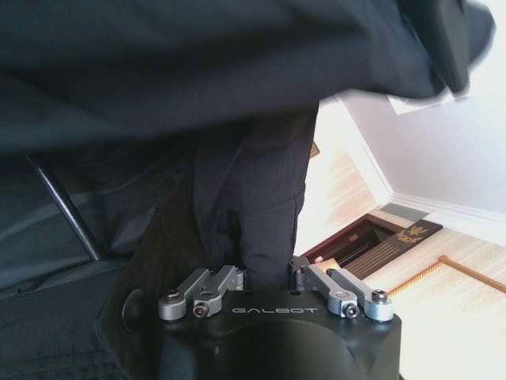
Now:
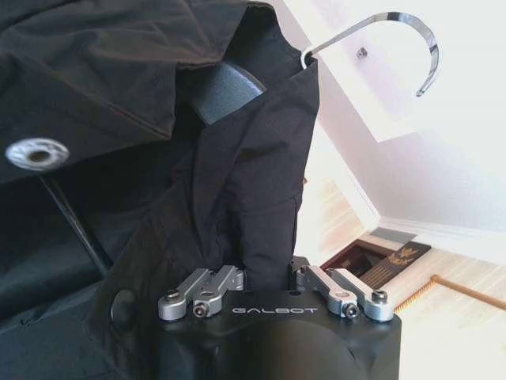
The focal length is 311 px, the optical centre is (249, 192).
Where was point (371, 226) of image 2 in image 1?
[382, 201]
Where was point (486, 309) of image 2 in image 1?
[493, 295]
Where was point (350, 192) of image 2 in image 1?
[364, 166]
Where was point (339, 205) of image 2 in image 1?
[351, 178]
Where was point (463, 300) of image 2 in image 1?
[470, 283]
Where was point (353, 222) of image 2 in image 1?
[364, 196]
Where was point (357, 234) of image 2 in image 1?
[368, 209]
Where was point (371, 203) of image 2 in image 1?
[384, 177]
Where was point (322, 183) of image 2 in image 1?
[335, 154]
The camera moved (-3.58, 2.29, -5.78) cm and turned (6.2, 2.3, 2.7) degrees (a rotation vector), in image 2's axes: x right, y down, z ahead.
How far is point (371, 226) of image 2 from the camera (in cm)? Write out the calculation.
In image 1: (382, 201)
Lens distortion: small
Without the rotation = (382, 201) rotated by (-6.2, -2.3, -2.7) degrees = (370, 229)
Shift in y = 229 - 226 = 3 px, too small to triangulate
Estimated depth: about 391.0 cm
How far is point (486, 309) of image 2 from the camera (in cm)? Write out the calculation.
In image 1: (493, 295)
Lens distortion: small
Without the rotation = (493, 295) rotated by (-6.2, -2.3, -2.7) degrees = (488, 318)
Shift in y = 318 - 309 = 9 px, too small to triangulate
Estimated depth: about 181.7 cm
